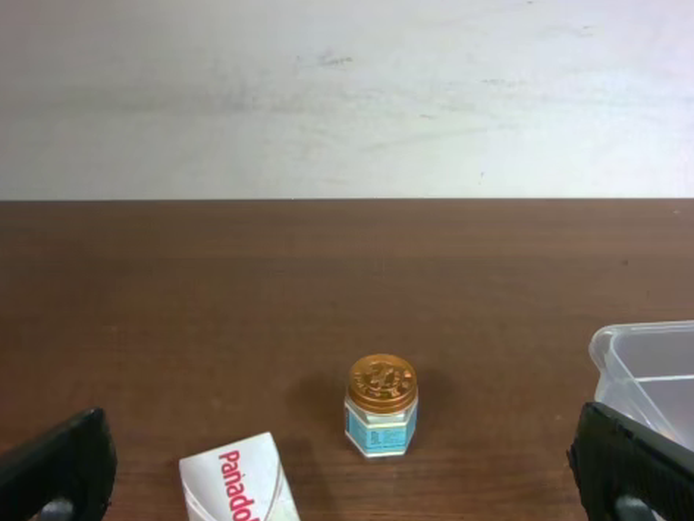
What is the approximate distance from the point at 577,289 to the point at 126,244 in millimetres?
468

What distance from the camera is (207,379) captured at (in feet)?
1.131

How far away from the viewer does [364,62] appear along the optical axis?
21.62 inches

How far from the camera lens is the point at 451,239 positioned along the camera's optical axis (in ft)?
1.725

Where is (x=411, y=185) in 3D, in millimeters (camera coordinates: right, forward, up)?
(84, 619, 97)

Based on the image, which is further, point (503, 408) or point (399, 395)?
point (503, 408)

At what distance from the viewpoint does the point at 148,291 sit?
1.460 ft

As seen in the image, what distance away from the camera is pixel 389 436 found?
269mm

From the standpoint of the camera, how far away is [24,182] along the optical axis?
25.11 inches

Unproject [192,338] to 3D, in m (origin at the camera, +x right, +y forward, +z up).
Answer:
(-0.125, 0.385, -0.063)

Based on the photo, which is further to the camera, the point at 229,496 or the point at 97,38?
the point at 97,38

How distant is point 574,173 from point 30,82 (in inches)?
26.84

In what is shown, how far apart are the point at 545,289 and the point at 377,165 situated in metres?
0.268

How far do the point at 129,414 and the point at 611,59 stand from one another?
0.597m

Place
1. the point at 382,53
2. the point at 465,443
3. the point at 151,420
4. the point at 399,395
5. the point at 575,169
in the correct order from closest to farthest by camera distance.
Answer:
the point at 399,395, the point at 465,443, the point at 151,420, the point at 382,53, the point at 575,169

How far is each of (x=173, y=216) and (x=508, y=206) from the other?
42.0cm

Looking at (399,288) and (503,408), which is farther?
(399,288)

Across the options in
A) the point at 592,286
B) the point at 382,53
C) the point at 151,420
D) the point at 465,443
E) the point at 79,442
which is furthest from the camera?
the point at 382,53

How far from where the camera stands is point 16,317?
0.414m

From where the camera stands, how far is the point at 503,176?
0.609 meters

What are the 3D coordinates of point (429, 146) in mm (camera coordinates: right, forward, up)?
(102, 593, 142)

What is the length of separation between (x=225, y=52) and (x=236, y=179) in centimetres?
15.5

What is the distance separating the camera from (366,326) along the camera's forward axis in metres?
0.395
